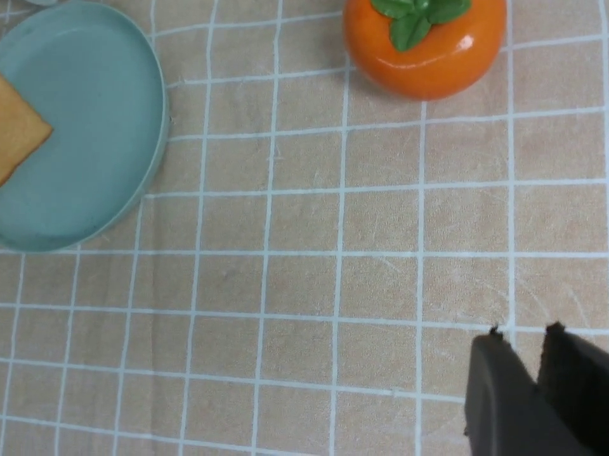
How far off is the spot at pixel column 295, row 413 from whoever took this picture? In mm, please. approximately 347mm
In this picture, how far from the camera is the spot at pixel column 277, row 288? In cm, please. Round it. approximately 36cm
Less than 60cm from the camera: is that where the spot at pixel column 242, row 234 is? yep
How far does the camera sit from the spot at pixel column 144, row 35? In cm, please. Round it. approximately 41cm
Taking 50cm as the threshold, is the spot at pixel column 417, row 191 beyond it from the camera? nope
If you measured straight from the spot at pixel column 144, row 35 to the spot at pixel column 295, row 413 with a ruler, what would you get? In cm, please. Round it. approximately 28cm
